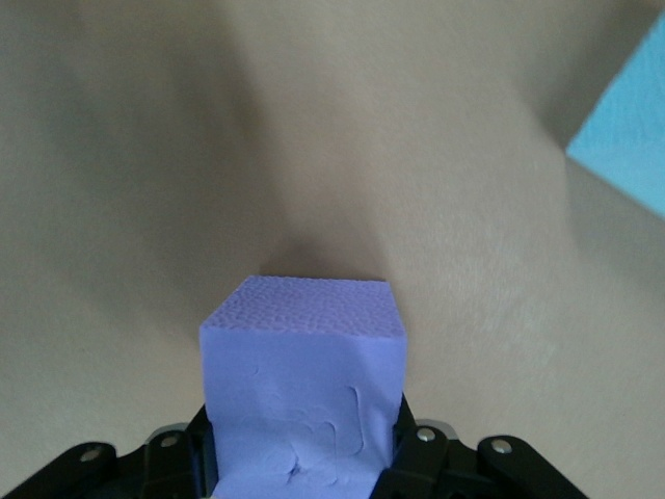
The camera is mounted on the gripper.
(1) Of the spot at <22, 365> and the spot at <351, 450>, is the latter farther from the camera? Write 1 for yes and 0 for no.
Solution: 0
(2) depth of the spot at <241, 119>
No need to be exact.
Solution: roughly 0.16 meters
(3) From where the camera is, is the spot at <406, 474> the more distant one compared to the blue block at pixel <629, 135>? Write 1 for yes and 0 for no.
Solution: 0
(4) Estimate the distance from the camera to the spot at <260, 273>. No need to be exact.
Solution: roughly 0.17 meters
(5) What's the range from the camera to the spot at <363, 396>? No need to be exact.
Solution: roughly 0.11 meters
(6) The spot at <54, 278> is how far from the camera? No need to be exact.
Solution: roughly 0.18 meters
